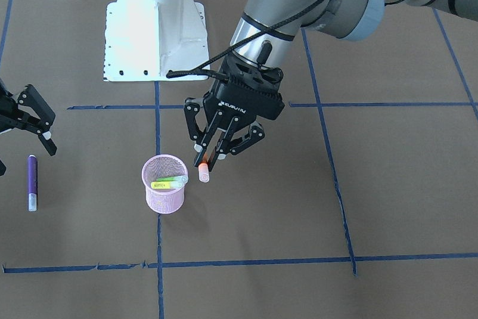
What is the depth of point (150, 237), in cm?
85.8
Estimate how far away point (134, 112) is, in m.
0.99
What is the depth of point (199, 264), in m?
0.84
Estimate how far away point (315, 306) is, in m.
0.81
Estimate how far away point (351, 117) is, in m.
1.01
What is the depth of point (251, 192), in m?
0.92
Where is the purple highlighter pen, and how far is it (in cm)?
(33, 175), 89.6 cm
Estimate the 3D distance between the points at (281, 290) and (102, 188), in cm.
43.5
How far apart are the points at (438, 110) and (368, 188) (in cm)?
31.4
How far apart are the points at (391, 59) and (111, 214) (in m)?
0.84
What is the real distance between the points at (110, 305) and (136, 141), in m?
0.38
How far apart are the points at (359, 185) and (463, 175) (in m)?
0.26
